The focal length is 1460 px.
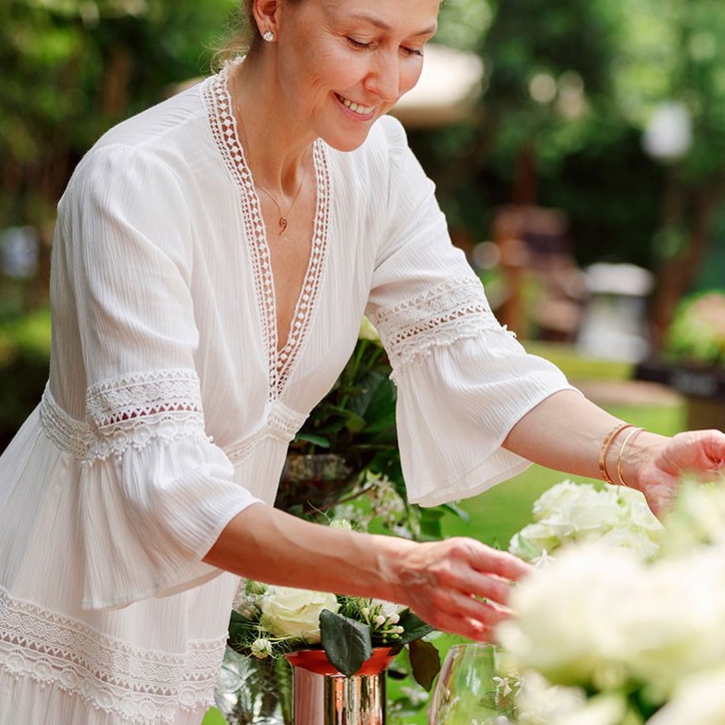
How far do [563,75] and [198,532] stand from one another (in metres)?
12.8

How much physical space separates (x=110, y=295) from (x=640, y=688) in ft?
2.92

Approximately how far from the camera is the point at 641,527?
5.71ft

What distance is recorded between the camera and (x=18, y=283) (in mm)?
10320

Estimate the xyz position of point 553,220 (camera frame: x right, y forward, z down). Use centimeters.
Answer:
(235, 1795, -175)

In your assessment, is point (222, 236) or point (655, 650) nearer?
point (655, 650)

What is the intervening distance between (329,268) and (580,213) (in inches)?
719

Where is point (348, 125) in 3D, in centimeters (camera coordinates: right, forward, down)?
(-2, 177, -29)

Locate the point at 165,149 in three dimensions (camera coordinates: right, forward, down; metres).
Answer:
(-0.24, 1.77, -0.26)

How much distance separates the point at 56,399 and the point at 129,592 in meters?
0.36

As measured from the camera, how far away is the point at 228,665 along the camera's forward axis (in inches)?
80.2

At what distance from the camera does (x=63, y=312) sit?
1729 mm

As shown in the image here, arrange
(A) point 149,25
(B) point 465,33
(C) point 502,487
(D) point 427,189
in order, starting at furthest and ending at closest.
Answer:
(B) point 465,33
(A) point 149,25
(C) point 502,487
(D) point 427,189

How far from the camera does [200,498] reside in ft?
4.74

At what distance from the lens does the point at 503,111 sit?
45.0ft

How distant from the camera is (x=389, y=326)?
2067 mm

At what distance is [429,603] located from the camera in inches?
52.3

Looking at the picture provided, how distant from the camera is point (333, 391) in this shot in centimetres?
227

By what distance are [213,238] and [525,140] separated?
13.0 meters

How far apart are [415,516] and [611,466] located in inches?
23.3

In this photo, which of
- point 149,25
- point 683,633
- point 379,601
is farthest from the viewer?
point 149,25

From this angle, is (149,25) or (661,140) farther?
(661,140)

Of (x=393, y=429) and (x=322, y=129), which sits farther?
(x=393, y=429)
